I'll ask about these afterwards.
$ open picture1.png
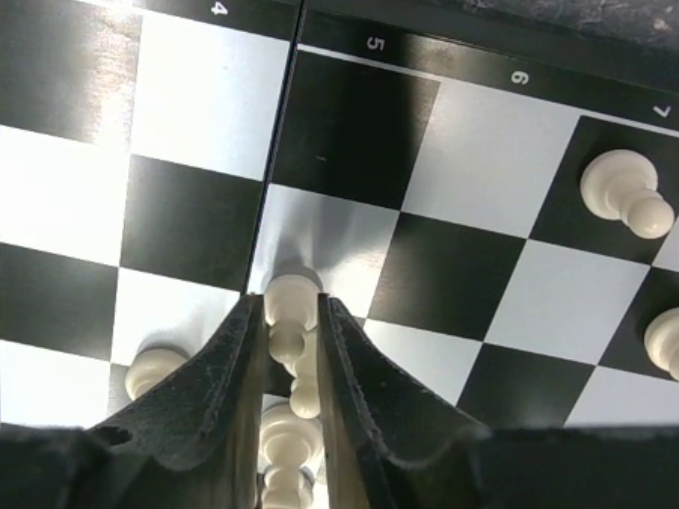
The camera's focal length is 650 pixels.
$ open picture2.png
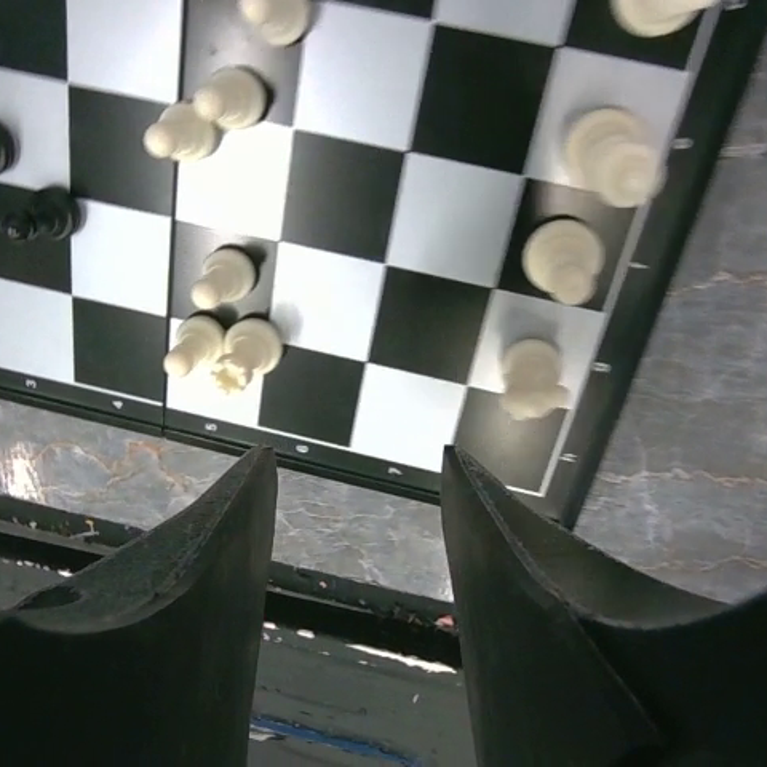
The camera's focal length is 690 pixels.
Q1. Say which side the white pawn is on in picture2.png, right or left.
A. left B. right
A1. A.

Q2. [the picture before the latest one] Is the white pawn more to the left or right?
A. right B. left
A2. A.

